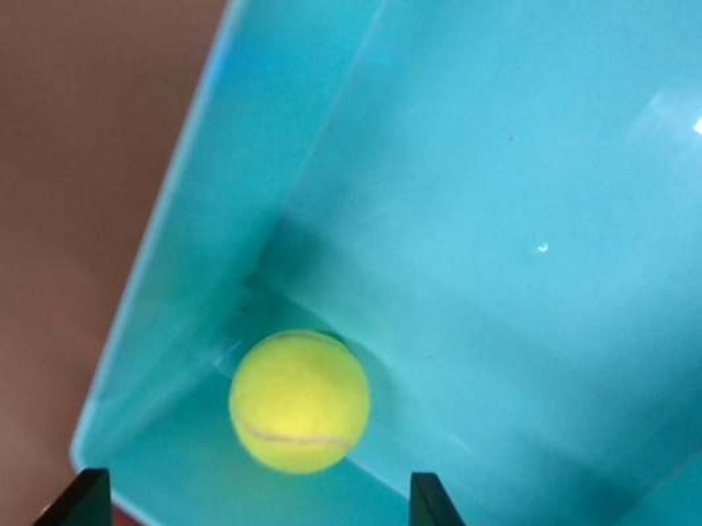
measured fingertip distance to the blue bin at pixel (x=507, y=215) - 18.2 centimeters.
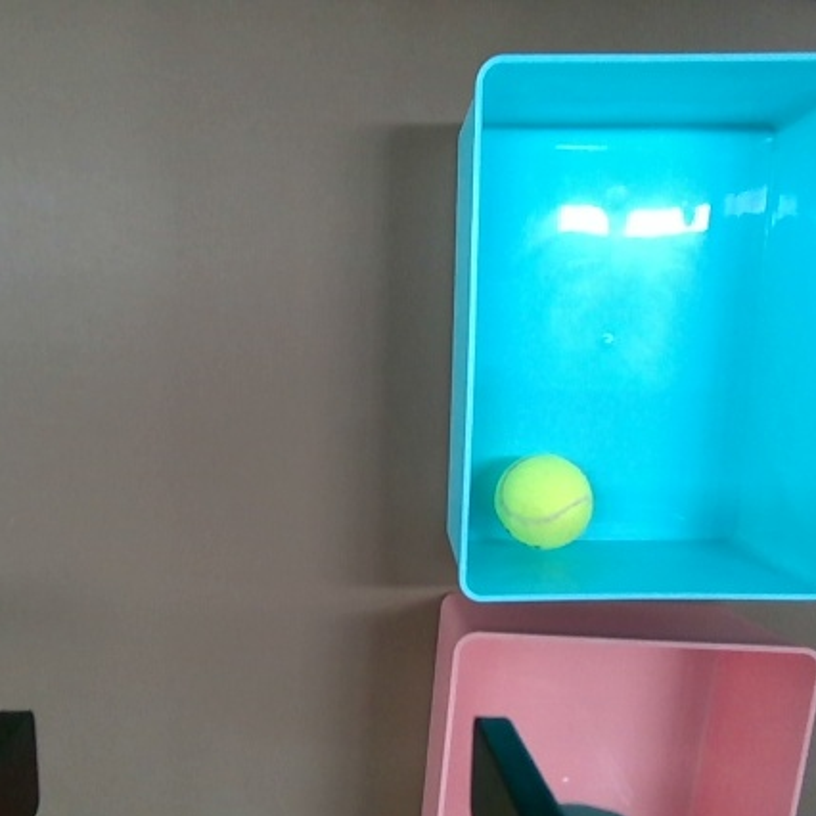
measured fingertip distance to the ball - 35.9 centimeters.
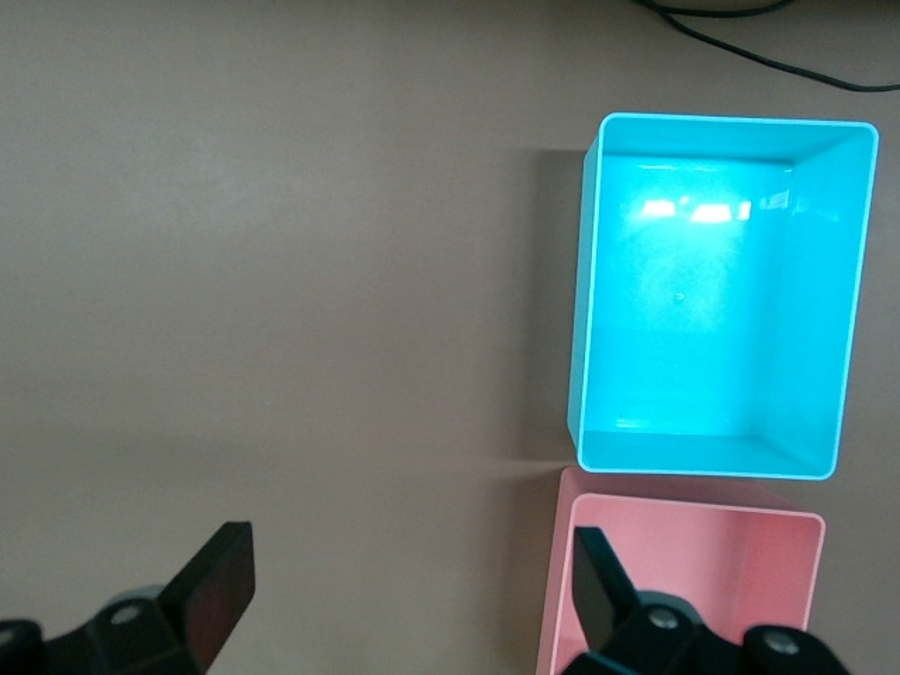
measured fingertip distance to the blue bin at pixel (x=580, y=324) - 40.4 centimeters.
